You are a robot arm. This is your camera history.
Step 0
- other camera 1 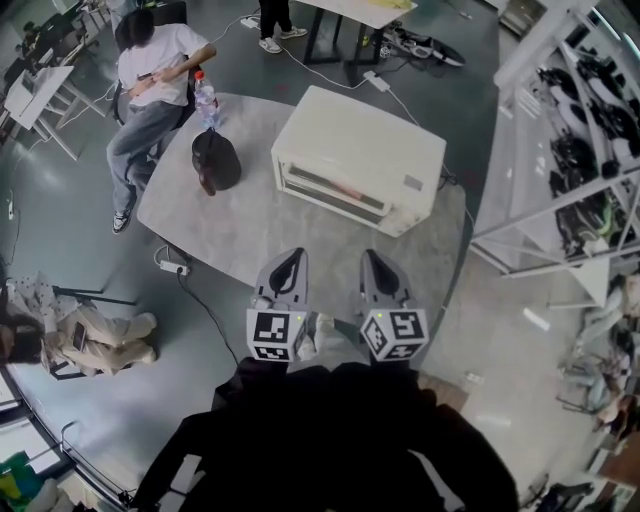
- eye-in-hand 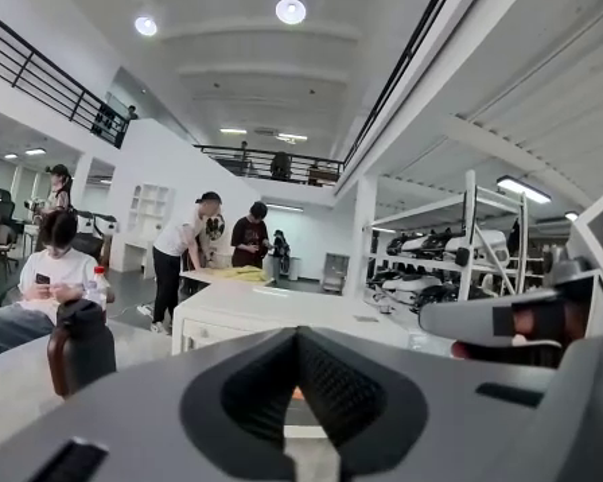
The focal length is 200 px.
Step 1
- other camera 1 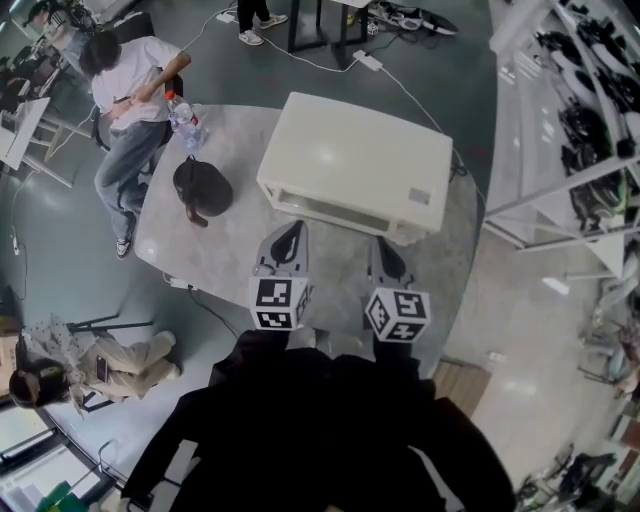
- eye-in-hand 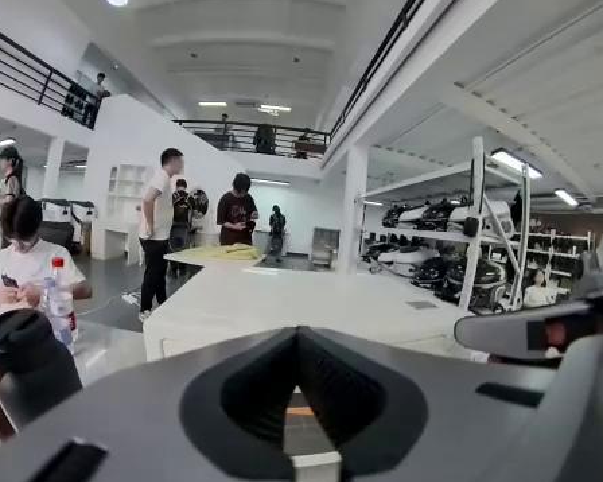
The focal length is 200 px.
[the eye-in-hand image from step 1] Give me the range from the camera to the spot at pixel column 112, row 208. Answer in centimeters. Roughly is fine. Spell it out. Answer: three hundred centimetres
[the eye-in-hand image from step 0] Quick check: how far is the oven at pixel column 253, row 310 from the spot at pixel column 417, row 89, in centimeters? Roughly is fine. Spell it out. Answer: two hundred eight centimetres
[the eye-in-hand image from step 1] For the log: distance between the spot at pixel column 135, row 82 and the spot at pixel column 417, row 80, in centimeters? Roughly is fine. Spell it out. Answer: six hundred fifty-one centimetres
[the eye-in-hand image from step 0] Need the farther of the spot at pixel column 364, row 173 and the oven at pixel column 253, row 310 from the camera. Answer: the spot at pixel column 364, row 173
